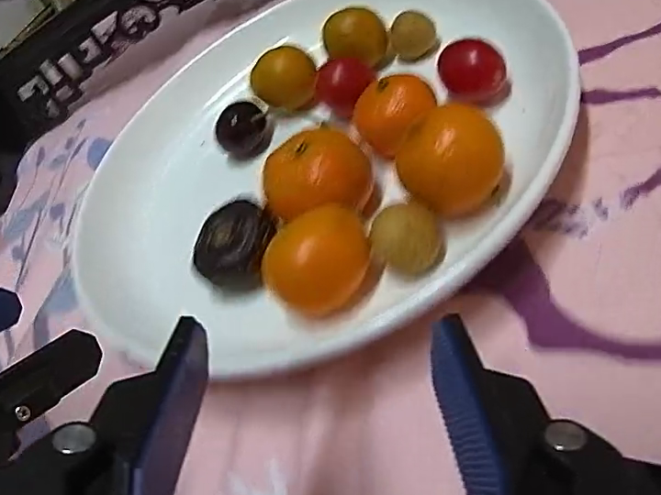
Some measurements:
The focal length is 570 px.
Operator: Relative to the red fruit at (470, 66), is steering to the right a move toward or away from it?
Robot: Toward
Operator: Suppose the image is a map with north at the bottom. Is the red fruit at (470, 66) north of the small tan round fruit at (404, 231)?
Robot: No
Operator: After applying np.flipud to the image, which would appear higher, the small tan round fruit at (404, 231) or the red fruit at (470, 66)?
Robot: The small tan round fruit
